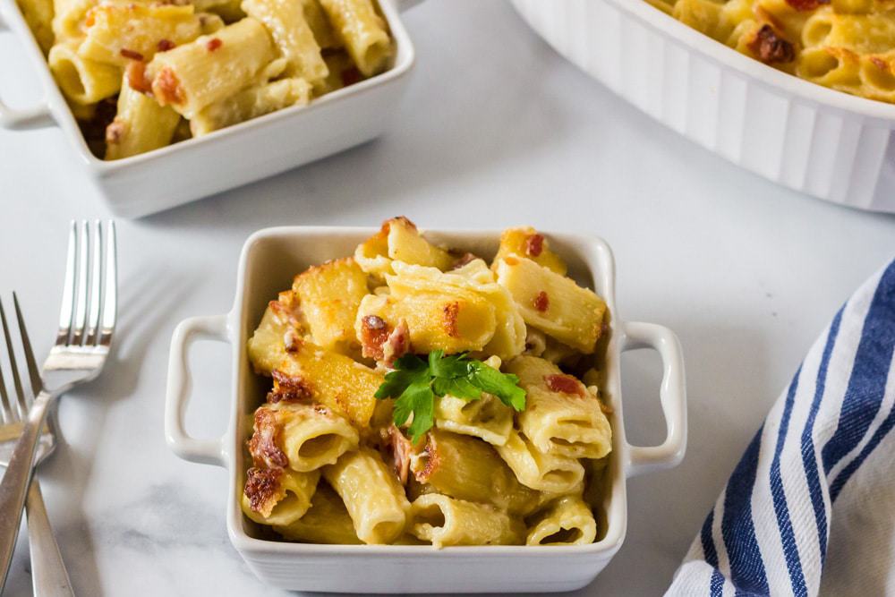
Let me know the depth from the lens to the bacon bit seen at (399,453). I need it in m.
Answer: 0.531 m
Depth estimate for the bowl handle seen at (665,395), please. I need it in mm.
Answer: 548 mm
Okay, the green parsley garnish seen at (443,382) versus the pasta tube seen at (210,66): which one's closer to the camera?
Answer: the green parsley garnish
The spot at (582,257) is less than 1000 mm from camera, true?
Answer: yep
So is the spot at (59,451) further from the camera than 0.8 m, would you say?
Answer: nope
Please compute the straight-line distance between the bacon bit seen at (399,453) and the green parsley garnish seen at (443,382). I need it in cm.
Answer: 2.6 cm
